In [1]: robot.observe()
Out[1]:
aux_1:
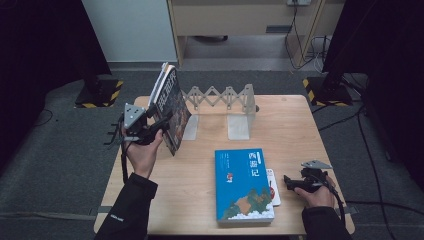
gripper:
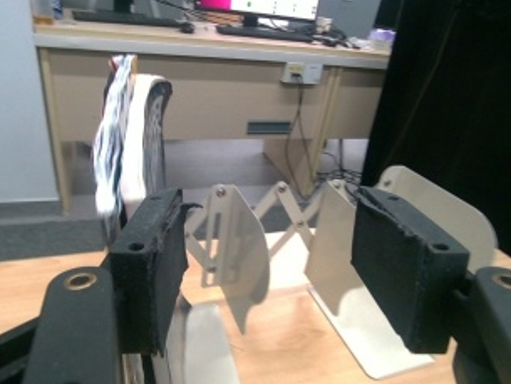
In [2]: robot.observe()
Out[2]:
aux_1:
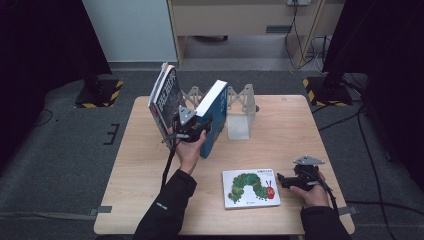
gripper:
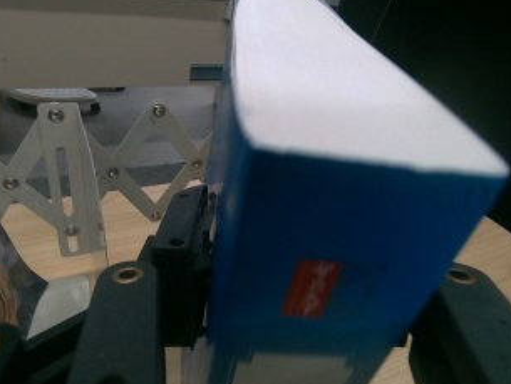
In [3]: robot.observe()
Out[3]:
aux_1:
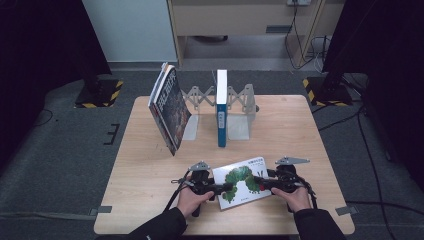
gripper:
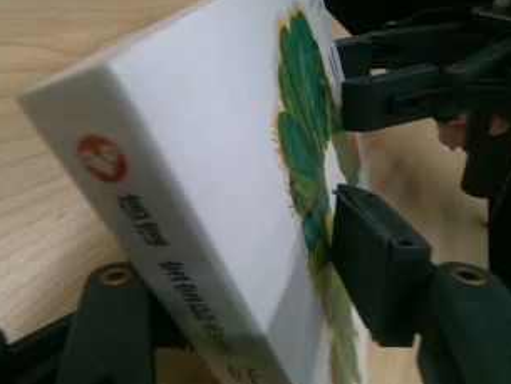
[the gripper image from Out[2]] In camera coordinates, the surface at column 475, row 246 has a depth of 0.4 m.
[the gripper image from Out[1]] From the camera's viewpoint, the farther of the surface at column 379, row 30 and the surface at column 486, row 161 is the surface at column 379, row 30.
